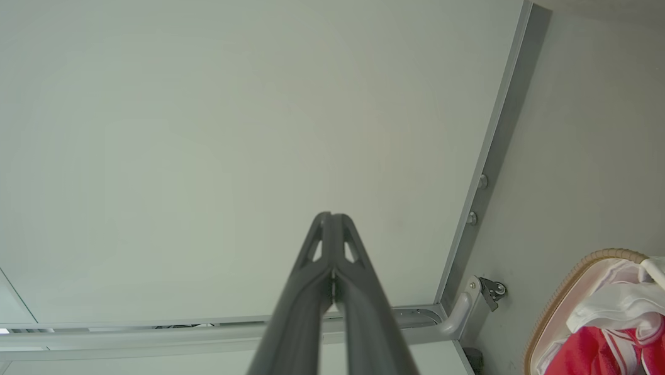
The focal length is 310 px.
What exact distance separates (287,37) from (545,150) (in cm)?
54.7

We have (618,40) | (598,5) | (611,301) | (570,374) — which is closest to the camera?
(598,5)

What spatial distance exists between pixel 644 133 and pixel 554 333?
31.3 cm

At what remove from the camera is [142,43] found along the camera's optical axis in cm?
53.2

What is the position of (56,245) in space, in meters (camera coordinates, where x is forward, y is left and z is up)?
(0.681, 0.647, -0.136)

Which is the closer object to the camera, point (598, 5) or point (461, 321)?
point (598, 5)

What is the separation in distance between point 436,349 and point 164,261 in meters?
0.73

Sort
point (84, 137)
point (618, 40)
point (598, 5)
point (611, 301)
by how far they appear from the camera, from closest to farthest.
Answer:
point (598, 5) → point (611, 301) → point (618, 40) → point (84, 137)

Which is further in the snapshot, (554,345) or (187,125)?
(187,125)

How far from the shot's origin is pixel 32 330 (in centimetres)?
74.3

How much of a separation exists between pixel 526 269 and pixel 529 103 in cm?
35.9

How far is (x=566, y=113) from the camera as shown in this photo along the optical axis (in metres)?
0.57

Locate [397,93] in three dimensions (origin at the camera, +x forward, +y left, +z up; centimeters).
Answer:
(62.8, -13.1, 18.8)

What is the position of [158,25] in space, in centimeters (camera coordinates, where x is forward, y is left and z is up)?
(52.4, 30.1, 28.1)

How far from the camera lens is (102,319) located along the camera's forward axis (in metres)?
0.82

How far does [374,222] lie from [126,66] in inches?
24.28

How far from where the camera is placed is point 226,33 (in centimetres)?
54.6

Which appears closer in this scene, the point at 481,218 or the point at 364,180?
the point at 364,180

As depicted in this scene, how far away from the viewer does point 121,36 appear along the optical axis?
521mm

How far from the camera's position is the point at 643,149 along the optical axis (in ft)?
1.43

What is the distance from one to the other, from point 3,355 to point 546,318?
113.8 cm

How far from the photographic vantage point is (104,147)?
1.957 ft

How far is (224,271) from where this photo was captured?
0.78 meters
